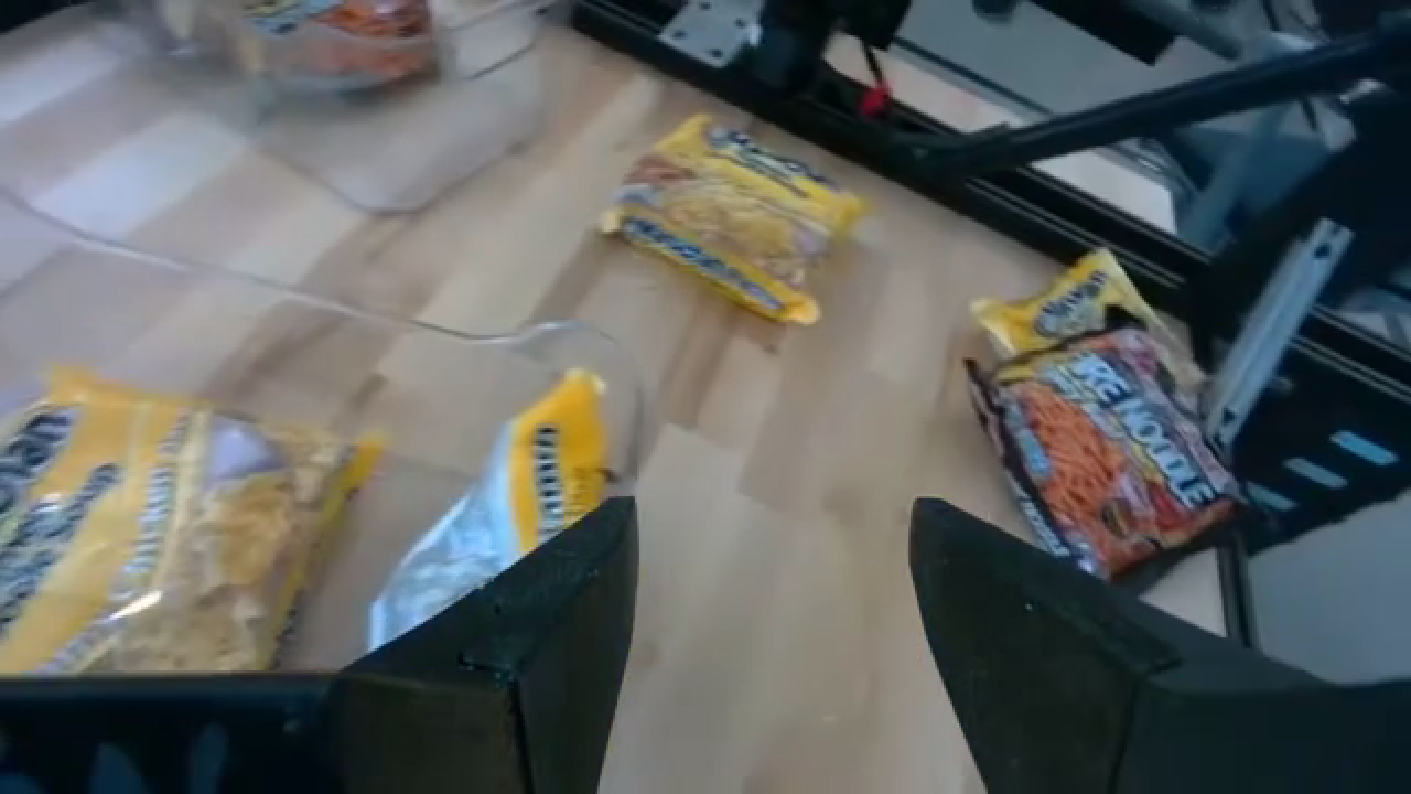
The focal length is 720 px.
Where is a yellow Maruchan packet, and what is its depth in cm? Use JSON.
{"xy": [722, 206], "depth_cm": 40.1}
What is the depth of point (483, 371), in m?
0.34
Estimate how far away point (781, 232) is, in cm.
40.0
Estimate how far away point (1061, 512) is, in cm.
35.6
